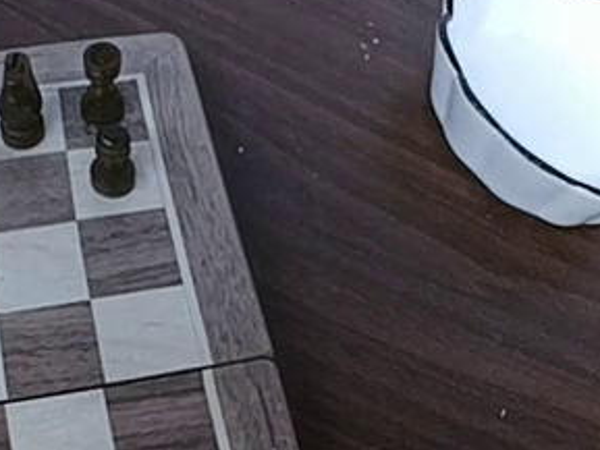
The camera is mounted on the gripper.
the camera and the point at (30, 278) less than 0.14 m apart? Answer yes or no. No.
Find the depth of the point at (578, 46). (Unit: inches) 13.6 in.
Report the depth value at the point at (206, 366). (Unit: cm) 21.5 cm.
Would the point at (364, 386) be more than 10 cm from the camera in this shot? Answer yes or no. Yes.
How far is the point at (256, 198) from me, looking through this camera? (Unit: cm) 28.0 cm.
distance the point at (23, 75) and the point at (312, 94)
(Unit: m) 0.139 m.
